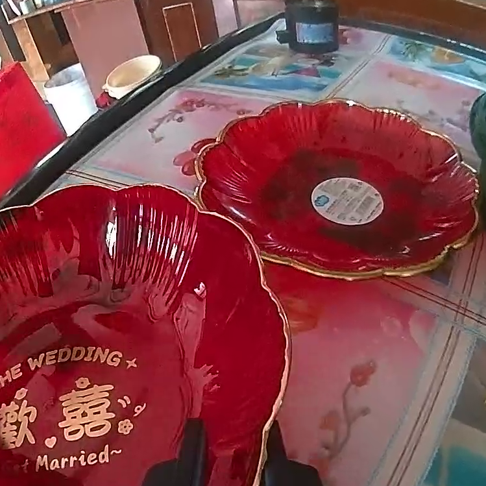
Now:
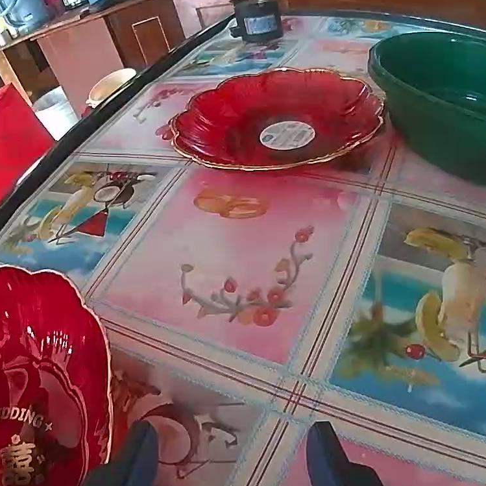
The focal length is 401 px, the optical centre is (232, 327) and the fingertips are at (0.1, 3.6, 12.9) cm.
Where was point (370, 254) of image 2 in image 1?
[442, 417]
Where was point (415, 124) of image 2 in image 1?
out of view
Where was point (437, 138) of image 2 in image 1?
out of view
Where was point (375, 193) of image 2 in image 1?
[456, 318]
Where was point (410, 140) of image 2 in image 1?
out of view
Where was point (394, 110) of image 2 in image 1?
out of view
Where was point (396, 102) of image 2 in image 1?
out of view
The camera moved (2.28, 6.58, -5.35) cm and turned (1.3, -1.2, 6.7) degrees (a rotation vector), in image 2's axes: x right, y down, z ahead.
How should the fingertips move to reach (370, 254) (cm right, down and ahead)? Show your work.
Match in image 1: (442, 417)
Lens distortion: large, but it has little effect on this depth
Corrected for the turn = (442, 417) rotated by (-1.3, 1.2, -6.7) degrees = (464, 402)
Shift in y = 402 - 254 = 148 px
Pixels from centre = 402 - 327 = 75 px
Depth = (focal length * move down - pixels from centre * move ahead) / shift = (401 * 6.58 - 75 * (-5.35)) / 148 = (2638.58 - (-401.25)) / 148 = 3039.83 / 148 = 20.5 cm
Right of the camera ~ 7.5 cm
Down from the camera ~ -3.9 cm
Offset = (right, down, depth) - fingertips = (7.5, -3.9, 20.5) - (0.1, 3.6, 12.9) = (7.4, -7.5, 7.6) cm
Between the fingers? no
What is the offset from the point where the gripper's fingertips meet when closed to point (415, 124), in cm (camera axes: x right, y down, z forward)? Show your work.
Match in image 1: out of view, so can't triangulate
Estimated depth ~ 21.0 cm
Right of the camera ~ 11.5 cm
Down from the camera ~ -12.8 cm
Offset = (right, down, depth) - fingertips = (11.5, -12.8, 21.0) - (0.1, 3.6, 12.9) = (11.4, -16.4, 8.1) cm
Between the fingers? no
